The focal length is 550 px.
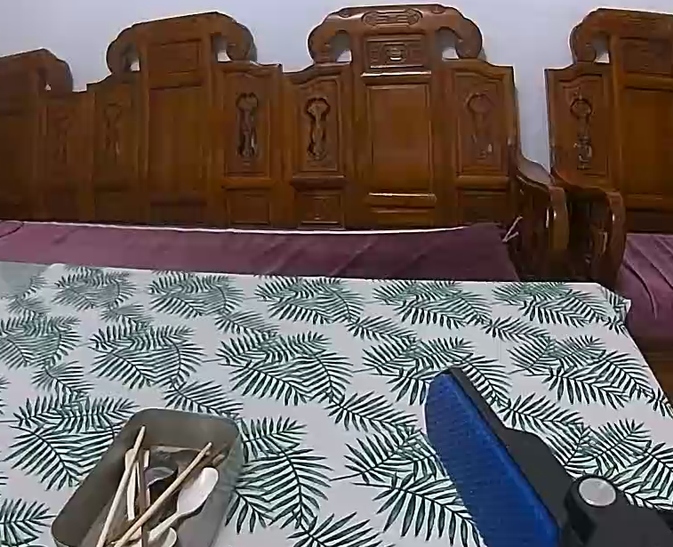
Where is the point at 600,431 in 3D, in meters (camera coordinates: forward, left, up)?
(0.582, -0.323, -0.189)

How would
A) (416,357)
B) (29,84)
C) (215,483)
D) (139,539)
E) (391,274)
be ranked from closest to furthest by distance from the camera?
(139,539) < (215,483) < (416,357) < (391,274) < (29,84)

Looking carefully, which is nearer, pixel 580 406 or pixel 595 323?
pixel 580 406

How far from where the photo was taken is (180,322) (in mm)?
853

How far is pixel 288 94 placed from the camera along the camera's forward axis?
1.59 m

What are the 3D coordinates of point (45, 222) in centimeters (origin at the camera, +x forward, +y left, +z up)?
(178.0, 104.6, 17.5)

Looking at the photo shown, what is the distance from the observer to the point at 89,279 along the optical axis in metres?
1.01

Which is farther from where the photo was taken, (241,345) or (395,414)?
(241,345)

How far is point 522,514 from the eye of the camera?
0.09 meters

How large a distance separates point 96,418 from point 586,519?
0.65 meters

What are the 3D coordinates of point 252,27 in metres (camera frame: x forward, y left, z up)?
(1.585, 0.238, 0.771)

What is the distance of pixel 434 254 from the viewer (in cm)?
139.6

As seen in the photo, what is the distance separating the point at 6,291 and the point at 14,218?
3.403 ft

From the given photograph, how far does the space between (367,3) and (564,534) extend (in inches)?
65.50

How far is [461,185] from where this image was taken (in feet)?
5.10

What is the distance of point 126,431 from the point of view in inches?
20.72

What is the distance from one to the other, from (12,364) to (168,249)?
80.1 centimetres

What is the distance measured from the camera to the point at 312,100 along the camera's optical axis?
1590 mm

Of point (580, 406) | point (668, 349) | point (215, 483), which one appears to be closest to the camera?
point (215, 483)

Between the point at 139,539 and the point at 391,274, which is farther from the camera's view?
the point at 391,274

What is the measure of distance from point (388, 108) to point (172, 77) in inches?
27.51

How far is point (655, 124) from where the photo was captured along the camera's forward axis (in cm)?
142.5

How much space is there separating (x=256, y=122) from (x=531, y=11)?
92.6 centimetres
